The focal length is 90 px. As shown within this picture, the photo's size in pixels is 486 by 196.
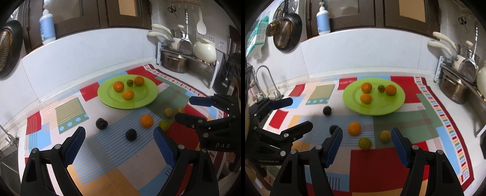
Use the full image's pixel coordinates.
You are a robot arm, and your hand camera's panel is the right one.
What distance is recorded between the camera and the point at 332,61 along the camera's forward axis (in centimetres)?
38.3

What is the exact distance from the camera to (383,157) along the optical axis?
17.3 cm

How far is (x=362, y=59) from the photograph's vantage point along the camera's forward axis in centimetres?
38.6

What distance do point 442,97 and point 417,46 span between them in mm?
266

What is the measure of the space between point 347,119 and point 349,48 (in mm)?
301

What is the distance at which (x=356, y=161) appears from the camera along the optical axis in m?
0.168

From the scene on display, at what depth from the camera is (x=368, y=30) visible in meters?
0.297

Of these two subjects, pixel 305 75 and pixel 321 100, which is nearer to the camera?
pixel 321 100

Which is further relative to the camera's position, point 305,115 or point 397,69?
point 397,69

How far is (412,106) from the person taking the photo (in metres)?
0.288

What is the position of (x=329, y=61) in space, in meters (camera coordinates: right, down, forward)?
(-0.179, -0.200, 0.380)

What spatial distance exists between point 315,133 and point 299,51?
411 millimetres

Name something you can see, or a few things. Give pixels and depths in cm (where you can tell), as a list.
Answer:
- pan (286, 31)
- small green fruit (381, 88): 33.4 cm
- yellow-green fruit (365, 143): 18.0 cm
- green plate (380, 105): 28.9 cm
- soap bottle (323, 21)
- faucet (278, 93)

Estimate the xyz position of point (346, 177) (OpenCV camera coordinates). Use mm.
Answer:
(-41, 149, 139)

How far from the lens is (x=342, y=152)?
185 mm

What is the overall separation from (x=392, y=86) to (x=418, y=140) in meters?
0.198

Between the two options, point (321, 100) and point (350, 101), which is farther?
point (321, 100)

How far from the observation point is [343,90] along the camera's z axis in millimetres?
374
